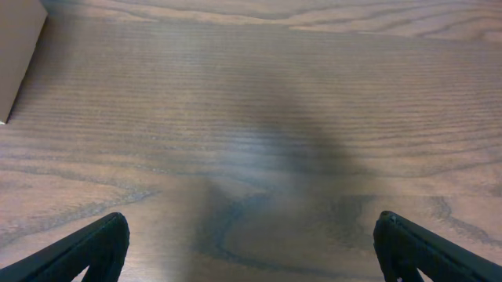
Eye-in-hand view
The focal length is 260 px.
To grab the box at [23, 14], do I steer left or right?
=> Left, that's it.
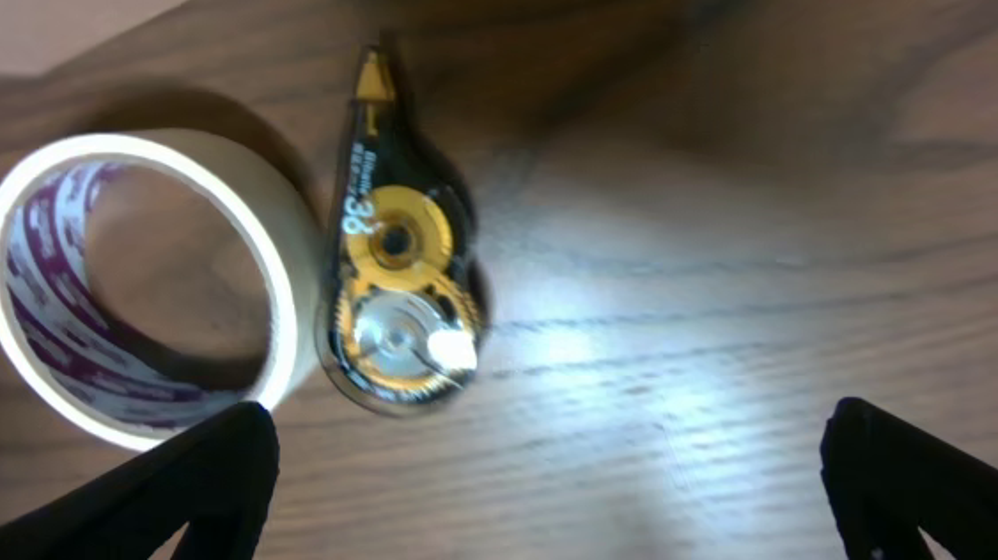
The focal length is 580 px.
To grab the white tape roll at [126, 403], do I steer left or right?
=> Left, that's it.
